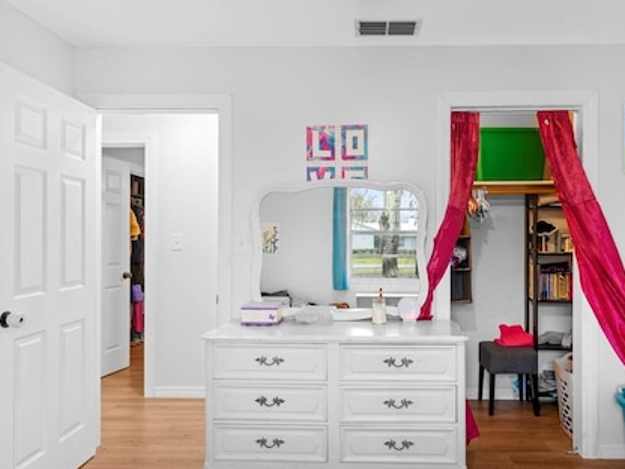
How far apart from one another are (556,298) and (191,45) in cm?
313

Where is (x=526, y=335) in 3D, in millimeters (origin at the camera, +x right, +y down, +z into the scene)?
(1596, 756, 4144)

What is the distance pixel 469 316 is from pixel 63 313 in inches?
115

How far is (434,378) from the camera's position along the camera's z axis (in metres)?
2.75

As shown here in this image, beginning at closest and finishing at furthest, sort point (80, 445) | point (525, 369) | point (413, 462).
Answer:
point (413, 462)
point (80, 445)
point (525, 369)

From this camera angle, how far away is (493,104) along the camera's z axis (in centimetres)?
332

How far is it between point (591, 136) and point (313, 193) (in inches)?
65.8

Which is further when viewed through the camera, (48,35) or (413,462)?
(48,35)

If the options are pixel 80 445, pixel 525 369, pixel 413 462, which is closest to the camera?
pixel 413 462

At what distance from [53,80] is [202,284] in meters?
2.02

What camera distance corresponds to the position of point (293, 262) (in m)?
3.44

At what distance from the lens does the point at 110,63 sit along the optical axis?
3581 millimetres

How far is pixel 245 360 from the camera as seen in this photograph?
2858 millimetres

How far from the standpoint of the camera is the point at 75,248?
3.21m

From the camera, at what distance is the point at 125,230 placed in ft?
19.2

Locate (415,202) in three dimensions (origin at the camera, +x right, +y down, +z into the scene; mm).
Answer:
(615, -192, 3365)

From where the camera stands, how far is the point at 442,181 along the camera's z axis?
3332 mm

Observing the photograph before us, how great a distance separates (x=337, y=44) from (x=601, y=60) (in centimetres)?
157

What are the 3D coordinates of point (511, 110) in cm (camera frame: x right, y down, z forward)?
(119, -74, 334)

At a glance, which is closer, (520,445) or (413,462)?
(413,462)

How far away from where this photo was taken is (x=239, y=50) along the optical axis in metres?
3.49

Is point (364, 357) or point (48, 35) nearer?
point (364, 357)

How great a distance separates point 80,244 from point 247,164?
1025 mm
